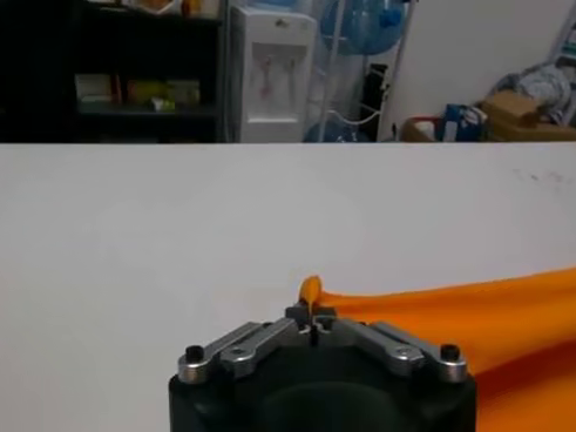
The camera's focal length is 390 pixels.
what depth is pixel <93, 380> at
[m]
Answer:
0.265 m from the camera.
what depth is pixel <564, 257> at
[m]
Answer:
0.459 m from the camera.
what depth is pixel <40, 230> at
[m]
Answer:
0.393 m from the camera.
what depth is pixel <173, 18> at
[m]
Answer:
1.446 m from the camera.
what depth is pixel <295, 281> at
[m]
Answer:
0.372 m from the camera.
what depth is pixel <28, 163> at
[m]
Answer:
0.503 m from the camera.
